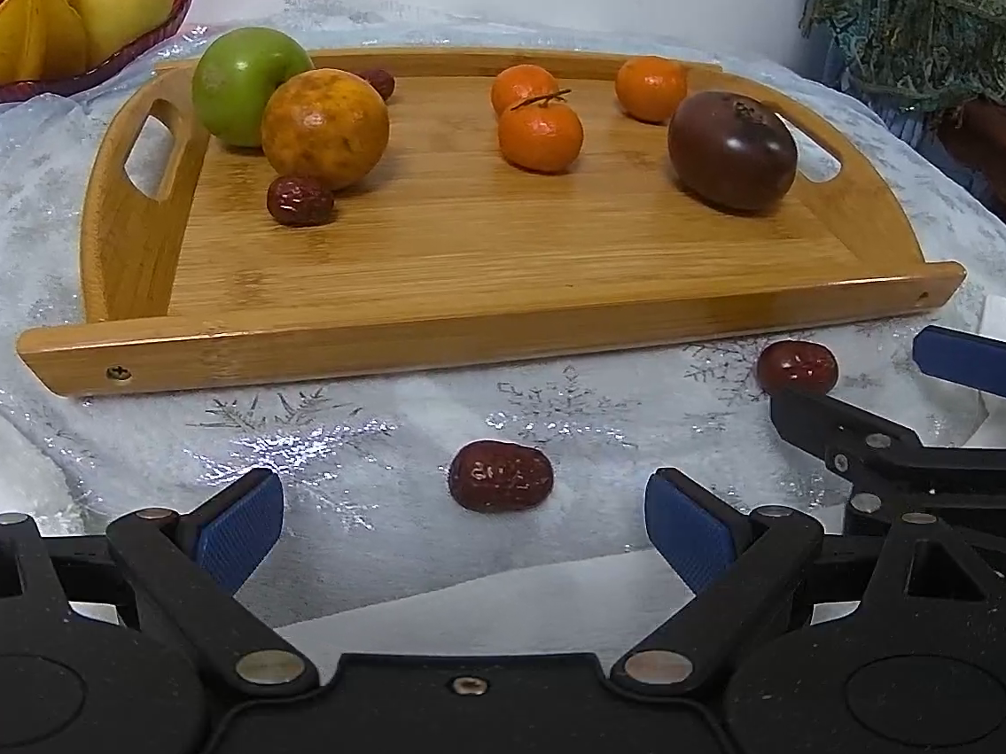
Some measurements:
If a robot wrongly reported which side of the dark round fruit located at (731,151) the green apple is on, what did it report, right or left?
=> right
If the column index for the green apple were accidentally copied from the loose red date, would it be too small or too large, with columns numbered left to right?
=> too large
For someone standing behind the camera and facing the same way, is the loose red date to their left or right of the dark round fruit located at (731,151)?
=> left
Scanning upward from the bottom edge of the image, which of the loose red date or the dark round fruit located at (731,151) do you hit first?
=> the loose red date
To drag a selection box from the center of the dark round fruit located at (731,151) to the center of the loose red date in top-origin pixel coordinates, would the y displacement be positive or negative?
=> positive
